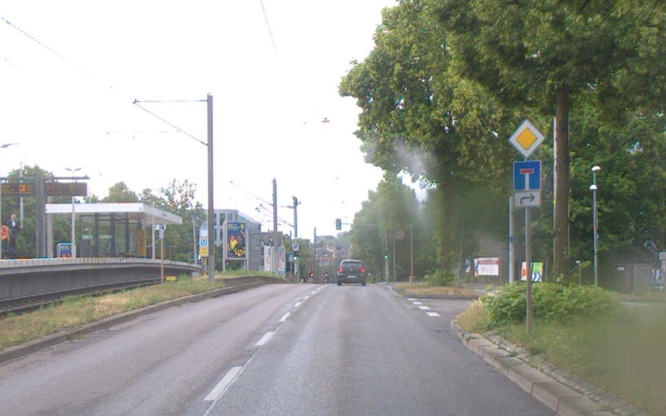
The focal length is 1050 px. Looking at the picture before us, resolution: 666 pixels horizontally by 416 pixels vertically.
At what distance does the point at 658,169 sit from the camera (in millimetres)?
56012

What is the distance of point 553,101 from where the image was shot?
1744cm

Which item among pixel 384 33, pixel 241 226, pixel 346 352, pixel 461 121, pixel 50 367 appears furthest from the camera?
pixel 241 226

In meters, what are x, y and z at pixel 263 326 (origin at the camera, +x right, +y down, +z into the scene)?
(-1.37, 2.23, 20.55)

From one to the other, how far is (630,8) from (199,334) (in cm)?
1092

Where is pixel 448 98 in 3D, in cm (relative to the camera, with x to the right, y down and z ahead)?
(409, -370, 3709)

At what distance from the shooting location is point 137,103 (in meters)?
42.6

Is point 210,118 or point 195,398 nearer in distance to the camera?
point 195,398

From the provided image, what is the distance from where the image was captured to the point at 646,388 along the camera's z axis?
30.6 feet

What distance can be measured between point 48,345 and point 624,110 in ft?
36.4

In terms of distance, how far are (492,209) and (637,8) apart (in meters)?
51.4

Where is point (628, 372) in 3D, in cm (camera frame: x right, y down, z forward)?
(293, 156, 1029)

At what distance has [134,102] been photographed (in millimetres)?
42646

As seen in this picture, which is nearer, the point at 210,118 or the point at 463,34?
the point at 463,34

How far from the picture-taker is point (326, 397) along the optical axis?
34.6 ft

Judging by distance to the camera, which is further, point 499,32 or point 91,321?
point 91,321

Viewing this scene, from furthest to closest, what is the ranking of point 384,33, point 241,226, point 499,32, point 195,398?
1. point 241,226
2. point 384,33
3. point 499,32
4. point 195,398

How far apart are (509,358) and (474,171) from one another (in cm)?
2404

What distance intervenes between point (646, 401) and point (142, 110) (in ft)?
117

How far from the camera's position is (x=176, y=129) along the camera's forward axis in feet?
139

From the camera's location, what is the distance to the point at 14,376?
12596 mm

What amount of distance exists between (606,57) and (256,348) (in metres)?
6.80

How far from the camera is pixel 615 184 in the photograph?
55.8 meters
